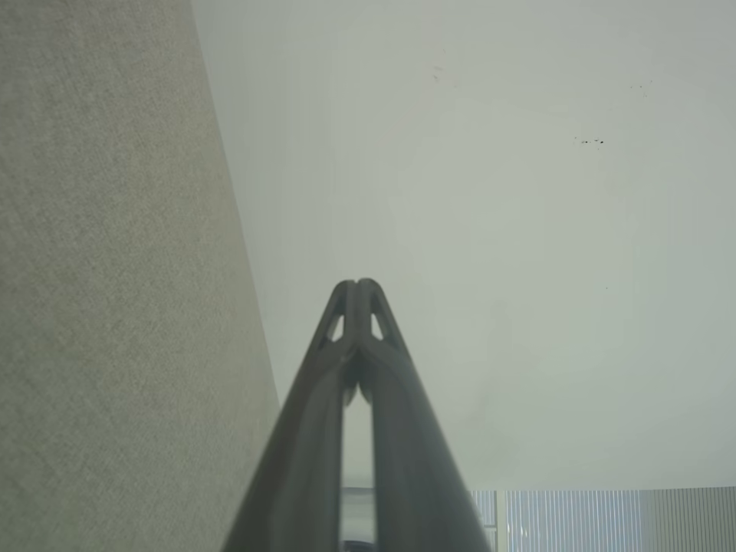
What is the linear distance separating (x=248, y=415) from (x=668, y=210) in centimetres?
56.8

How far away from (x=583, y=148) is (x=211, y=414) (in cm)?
48.8

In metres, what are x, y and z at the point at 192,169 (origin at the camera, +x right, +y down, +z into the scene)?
(-0.123, -0.075, 0.262)

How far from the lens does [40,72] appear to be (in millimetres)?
143

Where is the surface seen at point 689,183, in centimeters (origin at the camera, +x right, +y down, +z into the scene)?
(40.8, -11.7, 45.7)

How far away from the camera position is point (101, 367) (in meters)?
0.185

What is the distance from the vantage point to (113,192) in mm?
187

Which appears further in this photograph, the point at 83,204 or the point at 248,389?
the point at 248,389

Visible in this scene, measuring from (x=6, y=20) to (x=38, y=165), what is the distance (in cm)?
5.3

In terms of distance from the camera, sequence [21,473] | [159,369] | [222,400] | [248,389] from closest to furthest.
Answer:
[21,473] → [159,369] → [222,400] → [248,389]

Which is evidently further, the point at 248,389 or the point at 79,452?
the point at 248,389

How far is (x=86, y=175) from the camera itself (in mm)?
169

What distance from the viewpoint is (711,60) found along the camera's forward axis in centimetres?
39.2

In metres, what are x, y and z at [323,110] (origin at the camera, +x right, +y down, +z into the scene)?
(-0.056, -0.210, 0.469)

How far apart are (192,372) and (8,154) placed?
18.0 centimetres

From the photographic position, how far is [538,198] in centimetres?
48.0

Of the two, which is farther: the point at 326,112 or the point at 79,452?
the point at 326,112

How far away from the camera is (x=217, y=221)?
303mm

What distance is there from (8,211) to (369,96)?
16.51 inches

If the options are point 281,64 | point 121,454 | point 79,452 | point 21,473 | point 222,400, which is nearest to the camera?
point 21,473

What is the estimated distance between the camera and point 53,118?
0.151m

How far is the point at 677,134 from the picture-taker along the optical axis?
0.428m
